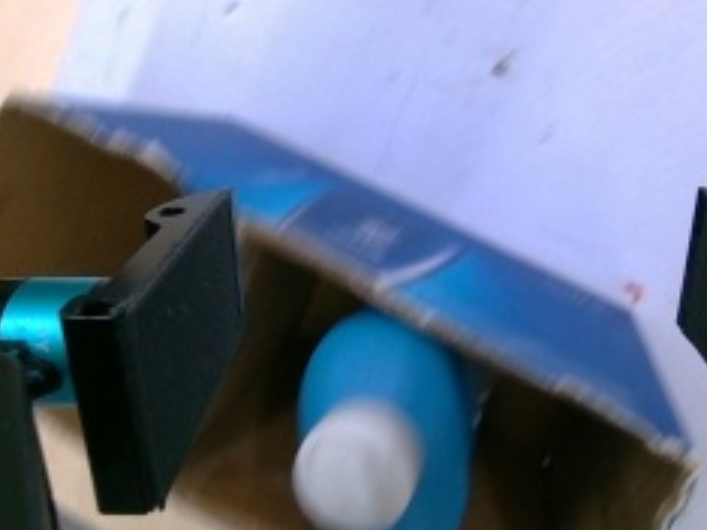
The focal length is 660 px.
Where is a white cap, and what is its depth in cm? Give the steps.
Pixel: (389, 444)
Edges: (313, 522), (405, 418)
Apparent size = √((405 − 313)² + (522 − 418)²) = 139 px
Actual size ≈ 3.7 cm
Distance from the camera = focal length × actual size / apparent size = 660 × 3.7 / 139 = 17.6 cm
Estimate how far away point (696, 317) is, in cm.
10.9
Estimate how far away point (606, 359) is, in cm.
23.6
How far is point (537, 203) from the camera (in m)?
0.347
